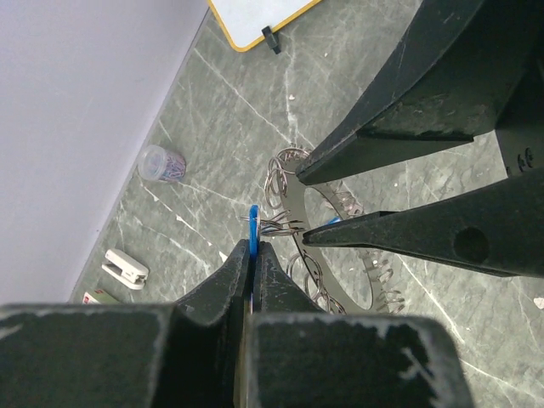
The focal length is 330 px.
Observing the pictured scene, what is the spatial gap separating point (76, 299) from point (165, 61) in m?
0.522

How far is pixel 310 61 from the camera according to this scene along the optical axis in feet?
1.601

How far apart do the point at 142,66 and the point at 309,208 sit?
413 millimetres

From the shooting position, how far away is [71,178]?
1.982ft

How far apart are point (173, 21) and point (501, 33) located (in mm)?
653

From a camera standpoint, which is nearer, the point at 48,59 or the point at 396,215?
the point at 396,215

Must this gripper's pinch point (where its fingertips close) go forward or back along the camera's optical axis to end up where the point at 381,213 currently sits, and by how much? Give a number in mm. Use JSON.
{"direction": "back", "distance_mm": 44}

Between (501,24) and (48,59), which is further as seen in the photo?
(48,59)

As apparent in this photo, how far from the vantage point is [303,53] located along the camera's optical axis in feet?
1.631

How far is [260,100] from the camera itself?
0.524 meters

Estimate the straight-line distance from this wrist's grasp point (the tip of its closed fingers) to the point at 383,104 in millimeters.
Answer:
78

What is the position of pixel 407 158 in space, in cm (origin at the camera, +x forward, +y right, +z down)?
(13.2, 5.4, -1.9)

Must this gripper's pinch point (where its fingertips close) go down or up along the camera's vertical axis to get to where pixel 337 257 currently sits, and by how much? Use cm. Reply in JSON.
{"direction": "down", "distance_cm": 4.6}

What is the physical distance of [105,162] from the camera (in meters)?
0.639

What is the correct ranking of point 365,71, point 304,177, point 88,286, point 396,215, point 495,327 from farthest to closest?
point 88,286 > point 365,71 > point 495,327 > point 304,177 > point 396,215

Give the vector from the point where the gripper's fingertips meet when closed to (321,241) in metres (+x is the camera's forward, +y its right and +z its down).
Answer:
(-0.019, 0.018, -0.005)

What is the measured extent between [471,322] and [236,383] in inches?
14.10

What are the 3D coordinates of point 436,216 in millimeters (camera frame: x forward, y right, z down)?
(83, 42, 3)

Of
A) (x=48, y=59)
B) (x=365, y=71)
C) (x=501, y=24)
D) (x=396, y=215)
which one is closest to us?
(x=501, y=24)

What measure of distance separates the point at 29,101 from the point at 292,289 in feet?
1.914

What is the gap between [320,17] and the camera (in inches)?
19.35

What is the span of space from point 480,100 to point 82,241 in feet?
2.446

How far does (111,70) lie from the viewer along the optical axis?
1.857 ft

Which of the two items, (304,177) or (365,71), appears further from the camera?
(365,71)

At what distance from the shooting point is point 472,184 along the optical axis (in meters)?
0.361

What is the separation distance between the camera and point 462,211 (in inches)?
3.01

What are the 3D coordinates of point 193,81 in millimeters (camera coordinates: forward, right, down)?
(608, -143, -229)
